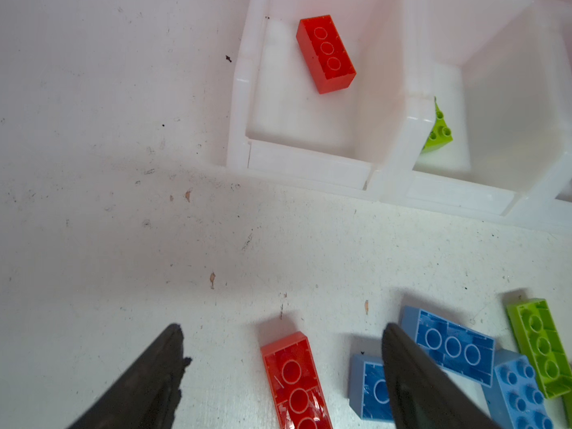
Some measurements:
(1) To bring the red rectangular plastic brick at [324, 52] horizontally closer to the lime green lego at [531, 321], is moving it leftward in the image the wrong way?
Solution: yes
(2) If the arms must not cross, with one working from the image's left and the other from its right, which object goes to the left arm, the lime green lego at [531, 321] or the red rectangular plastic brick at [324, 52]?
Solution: the red rectangular plastic brick
